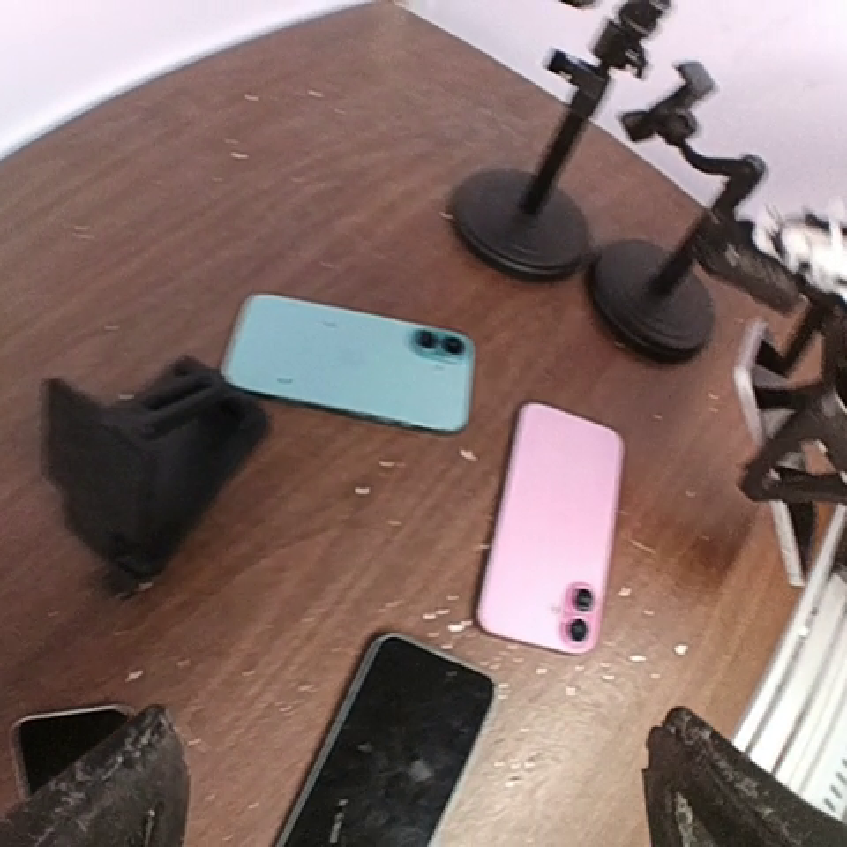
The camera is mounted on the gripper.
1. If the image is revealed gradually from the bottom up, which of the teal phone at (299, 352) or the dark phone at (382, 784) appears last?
The teal phone
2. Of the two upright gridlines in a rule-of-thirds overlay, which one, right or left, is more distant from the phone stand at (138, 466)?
Right
